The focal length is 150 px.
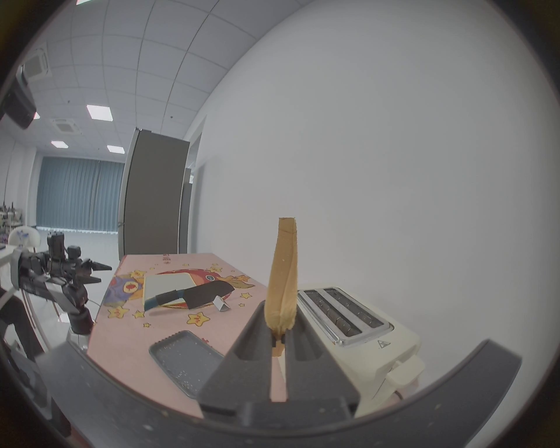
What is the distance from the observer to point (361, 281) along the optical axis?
0.349 metres

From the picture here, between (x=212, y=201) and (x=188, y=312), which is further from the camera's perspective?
(x=212, y=201)

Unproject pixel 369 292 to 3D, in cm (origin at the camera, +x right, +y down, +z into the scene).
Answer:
(22.6, 17.7, 33.0)

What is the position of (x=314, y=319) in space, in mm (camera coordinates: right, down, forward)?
(45, 123, 173)

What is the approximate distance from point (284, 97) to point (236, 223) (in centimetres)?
70.0

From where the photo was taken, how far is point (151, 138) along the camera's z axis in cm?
90.7

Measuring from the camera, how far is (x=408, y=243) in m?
0.278

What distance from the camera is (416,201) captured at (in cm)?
27.0

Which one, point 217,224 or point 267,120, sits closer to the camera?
point 267,120

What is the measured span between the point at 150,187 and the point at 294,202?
1194 millimetres

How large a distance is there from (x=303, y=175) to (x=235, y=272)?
56.5 centimetres

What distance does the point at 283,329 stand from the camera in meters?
0.064

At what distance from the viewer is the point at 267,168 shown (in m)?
0.662

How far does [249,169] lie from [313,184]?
16.47 inches

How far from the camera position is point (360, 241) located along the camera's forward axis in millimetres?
365

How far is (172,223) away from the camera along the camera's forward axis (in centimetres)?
113.5

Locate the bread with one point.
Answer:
(284, 279)

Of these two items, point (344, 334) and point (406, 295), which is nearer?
point (344, 334)
